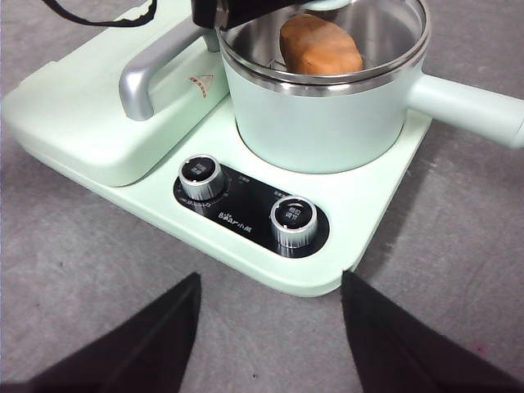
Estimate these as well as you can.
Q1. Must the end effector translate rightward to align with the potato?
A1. Yes

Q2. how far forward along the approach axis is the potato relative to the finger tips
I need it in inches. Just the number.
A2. 7.5

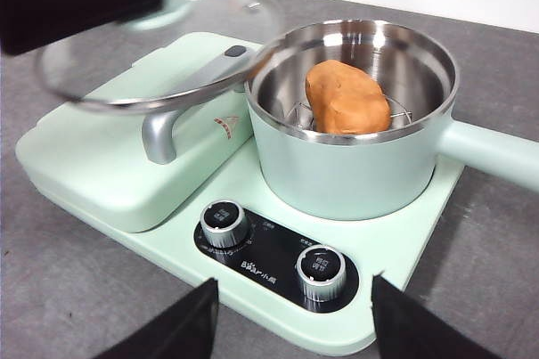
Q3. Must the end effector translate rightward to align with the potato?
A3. Yes

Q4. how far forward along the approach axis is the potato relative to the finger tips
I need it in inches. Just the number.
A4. 7.4

